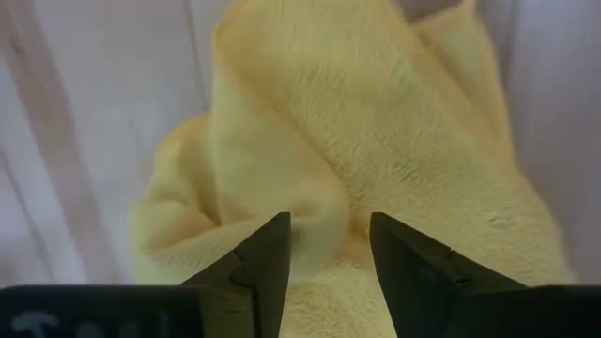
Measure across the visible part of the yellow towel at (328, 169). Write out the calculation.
Real size ≈ 15.2 cm
Endpoints: (155, 169), (517, 169)
Apparent size = 517 - 155 = 362 px
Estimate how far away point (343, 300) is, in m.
0.142
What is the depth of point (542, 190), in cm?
11.2
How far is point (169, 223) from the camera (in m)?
0.139
